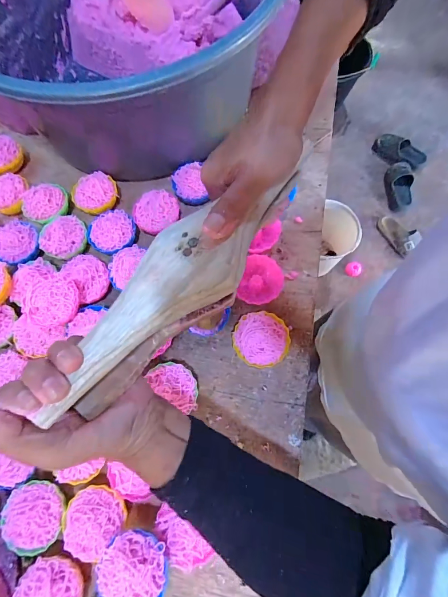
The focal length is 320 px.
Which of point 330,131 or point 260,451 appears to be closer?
point 260,451

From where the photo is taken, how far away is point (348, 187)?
1362 millimetres

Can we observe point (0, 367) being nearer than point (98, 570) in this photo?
No

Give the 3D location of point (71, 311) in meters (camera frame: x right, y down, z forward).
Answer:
(-0.170, 0.014, 0.343)

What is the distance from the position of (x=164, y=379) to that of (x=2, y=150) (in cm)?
40.6

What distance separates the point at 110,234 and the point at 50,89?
0.159 m

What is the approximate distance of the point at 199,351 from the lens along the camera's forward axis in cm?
37.8

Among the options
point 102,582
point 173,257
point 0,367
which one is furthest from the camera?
point 0,367

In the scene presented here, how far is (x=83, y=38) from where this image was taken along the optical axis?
480 mm

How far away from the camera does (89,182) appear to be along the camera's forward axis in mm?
416

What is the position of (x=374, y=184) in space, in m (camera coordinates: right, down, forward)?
(0.615, -0.476, 1.347)

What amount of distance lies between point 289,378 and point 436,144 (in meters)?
1.538

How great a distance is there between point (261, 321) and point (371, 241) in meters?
1.174

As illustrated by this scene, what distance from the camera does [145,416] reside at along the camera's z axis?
0.242 meters

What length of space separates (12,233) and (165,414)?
310 millimetres

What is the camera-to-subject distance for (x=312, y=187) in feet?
1.464

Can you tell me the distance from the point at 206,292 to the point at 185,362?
17.7 cm

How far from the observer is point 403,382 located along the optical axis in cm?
26.3

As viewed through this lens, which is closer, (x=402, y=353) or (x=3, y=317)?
(x=402, y=353)

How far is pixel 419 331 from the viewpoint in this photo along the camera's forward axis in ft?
0.854

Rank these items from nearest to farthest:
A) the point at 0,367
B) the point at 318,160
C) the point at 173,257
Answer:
the point at 173,257 < the point at 0,367 < the point at 318,160

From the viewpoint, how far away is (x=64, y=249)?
39.2 cm

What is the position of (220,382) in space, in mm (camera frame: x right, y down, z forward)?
(-6, 95, 367)
